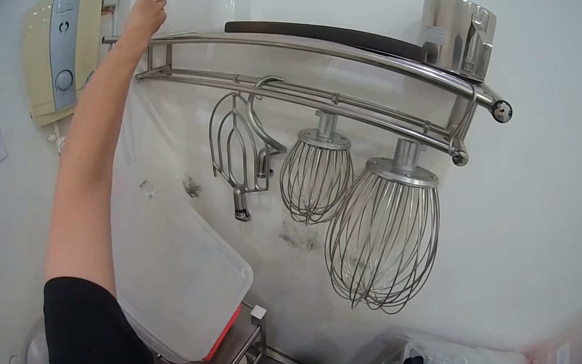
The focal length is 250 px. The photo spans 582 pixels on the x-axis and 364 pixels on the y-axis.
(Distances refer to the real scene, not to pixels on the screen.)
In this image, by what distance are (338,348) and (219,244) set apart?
827 millimetres

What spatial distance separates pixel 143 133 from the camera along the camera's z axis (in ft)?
2.261

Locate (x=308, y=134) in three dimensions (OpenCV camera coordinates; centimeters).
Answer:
(3.0, -8.5, 44.4)

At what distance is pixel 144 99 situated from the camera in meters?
0.620

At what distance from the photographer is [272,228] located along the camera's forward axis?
2.393ft

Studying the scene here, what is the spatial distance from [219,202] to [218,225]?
0.358 ft

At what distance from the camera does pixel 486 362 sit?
0.375m

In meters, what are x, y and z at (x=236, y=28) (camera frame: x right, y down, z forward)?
(-0.094, -0.252, 0.349)

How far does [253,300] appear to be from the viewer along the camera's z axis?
3.385 ft

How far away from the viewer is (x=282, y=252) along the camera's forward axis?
0.762 metres

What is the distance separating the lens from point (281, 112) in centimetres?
55.7

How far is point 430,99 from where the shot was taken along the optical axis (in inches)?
15.23

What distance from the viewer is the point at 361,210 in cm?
46.6

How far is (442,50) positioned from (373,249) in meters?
0.400

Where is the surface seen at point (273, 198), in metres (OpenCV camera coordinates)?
(-0.048, 0.043, 0.672)

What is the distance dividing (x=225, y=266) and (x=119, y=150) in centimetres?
58.5
